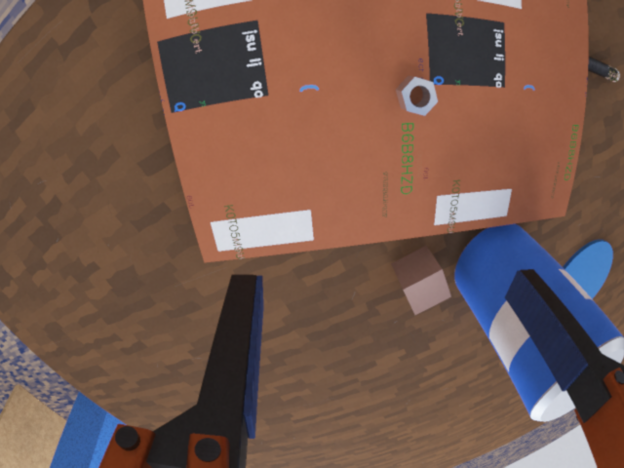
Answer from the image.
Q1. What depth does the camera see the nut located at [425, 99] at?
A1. 13.6 cm

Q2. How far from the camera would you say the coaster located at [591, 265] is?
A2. 23.8 cm

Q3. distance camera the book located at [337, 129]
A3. 14.5 cm

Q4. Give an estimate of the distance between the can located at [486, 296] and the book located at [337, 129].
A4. 13.1 cm

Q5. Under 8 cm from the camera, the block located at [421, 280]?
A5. No

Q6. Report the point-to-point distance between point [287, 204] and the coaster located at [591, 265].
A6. 30.2 cm

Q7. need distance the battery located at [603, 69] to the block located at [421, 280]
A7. 19.9 cm

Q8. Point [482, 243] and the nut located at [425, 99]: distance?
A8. 10.7 cm

